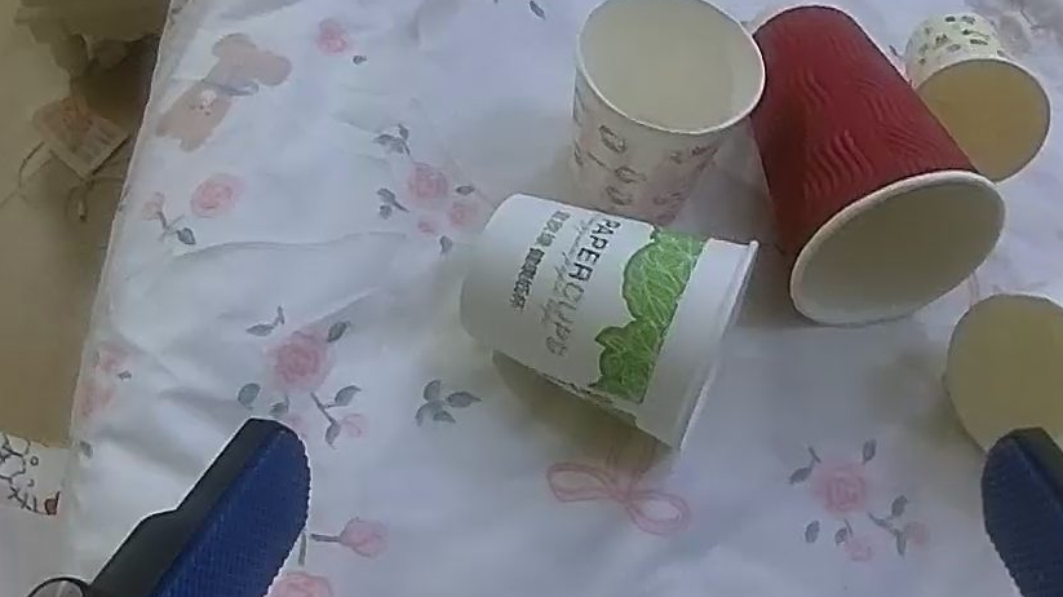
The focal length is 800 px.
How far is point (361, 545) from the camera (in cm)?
21.9
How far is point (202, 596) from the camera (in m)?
0.074
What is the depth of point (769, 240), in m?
0.327
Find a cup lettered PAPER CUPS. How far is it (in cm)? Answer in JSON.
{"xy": [620, 309], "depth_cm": 23.2}
